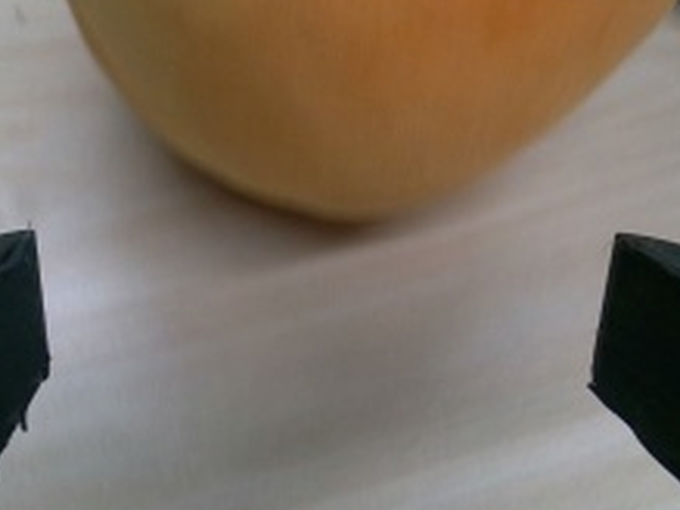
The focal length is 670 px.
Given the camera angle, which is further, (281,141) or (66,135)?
(66,135)

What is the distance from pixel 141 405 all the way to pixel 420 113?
0.084 meters

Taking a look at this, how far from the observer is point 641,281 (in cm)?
8.6

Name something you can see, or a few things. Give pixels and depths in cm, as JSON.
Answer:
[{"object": "plush", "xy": [380, 13], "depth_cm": 10.9}]

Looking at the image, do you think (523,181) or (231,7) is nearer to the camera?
(231,7)

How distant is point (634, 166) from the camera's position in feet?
0.662

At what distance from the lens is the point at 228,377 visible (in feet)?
0.490

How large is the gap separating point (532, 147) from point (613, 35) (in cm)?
6.8

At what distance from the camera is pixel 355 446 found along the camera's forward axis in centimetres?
14.8

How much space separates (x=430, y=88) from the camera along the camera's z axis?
12.1 cm

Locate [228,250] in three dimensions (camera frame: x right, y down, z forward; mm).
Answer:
(-28, -1, 164)

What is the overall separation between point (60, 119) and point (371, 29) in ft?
0.338

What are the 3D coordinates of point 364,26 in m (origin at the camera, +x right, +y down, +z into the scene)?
(0.004, -0.037, 0.110)

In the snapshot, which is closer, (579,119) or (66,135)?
(66,135)

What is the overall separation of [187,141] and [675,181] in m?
0.142

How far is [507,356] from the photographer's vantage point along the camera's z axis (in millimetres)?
165

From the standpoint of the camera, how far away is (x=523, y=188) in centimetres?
19.1

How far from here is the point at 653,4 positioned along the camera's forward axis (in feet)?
0.435
